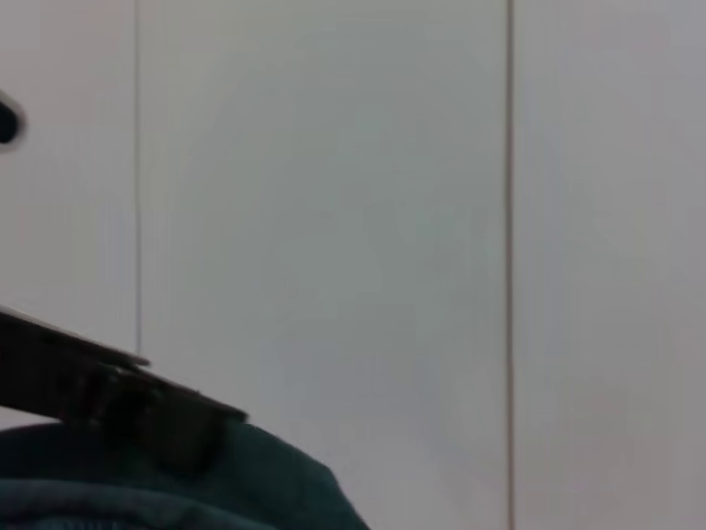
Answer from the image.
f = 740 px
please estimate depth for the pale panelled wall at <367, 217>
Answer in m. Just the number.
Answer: 0.495
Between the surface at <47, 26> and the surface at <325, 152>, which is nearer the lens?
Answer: surface at <325, 152>
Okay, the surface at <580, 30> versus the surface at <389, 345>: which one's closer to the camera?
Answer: surface at <580, 30>
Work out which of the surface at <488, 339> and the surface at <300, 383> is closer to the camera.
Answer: surface at <488, 339>
